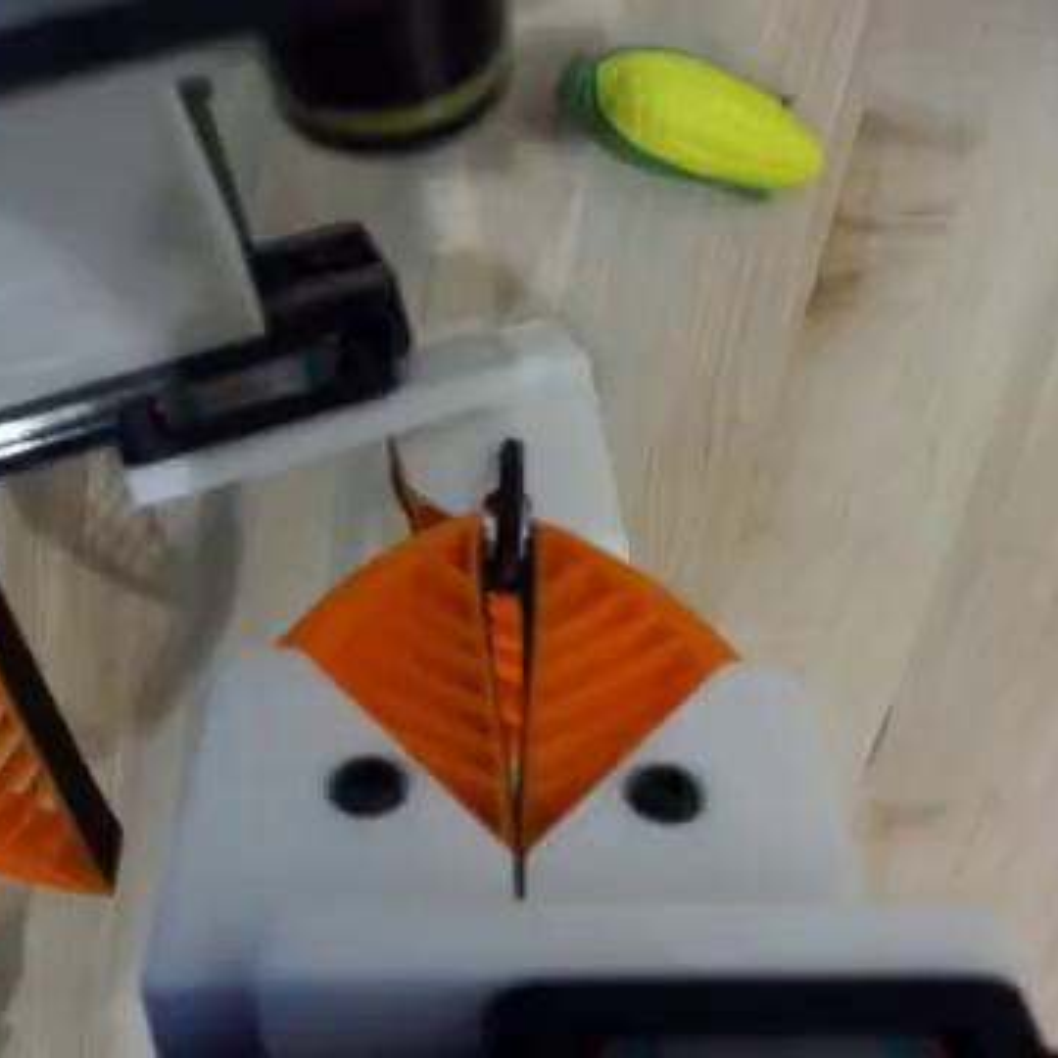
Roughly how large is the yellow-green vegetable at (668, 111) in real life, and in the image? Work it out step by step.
True span ≈ 8.5 cm
Endpoints: (561, 85), (818, 149)
Span in pixels = √((818 − 561)² + (149 − 85)²) = 265 px
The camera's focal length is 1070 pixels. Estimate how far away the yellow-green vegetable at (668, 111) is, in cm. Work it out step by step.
Distance = focal length × true span ÷ span in pixels = 1070 × 8.5 ÷ 265 = 34.3 cm
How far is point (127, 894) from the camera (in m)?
0.44
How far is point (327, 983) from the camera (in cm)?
10.5
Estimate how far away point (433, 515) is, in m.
0.21
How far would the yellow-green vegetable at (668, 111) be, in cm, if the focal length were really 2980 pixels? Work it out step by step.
Distance = focal length × true span ÷ span in pixels = 2980 × 8.5 ÷ 265 = 95.6 cm
